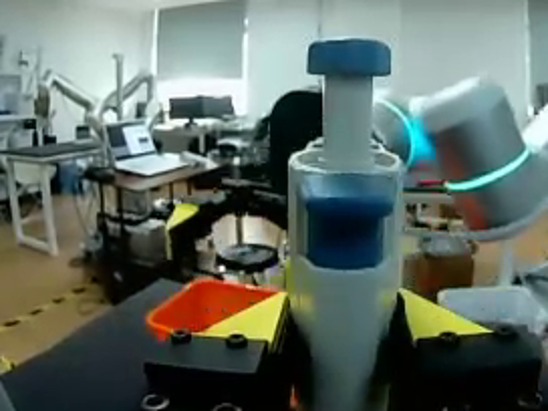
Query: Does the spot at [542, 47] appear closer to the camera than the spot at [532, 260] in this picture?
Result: No.
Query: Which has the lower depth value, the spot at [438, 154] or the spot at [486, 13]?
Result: Of the spot at [438, 154] and the spot at [486, 13], the lower depth value goes to the spot at [438, 154].
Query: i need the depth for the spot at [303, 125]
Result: The spot at [303, 125] is at a depth of 33 cm.
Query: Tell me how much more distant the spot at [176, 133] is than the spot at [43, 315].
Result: In this image, the spot at [176, 133] is behind the spot at [43, 315] by roughly 345 cm.
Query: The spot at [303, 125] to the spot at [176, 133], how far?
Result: Between the spot at [303, 125] and the spot at [176, 133], the distance is 545 cm.
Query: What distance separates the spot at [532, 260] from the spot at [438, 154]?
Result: A straight line from the spot at [532, 260] to the spot at [438, 154] would be 279 cm long.
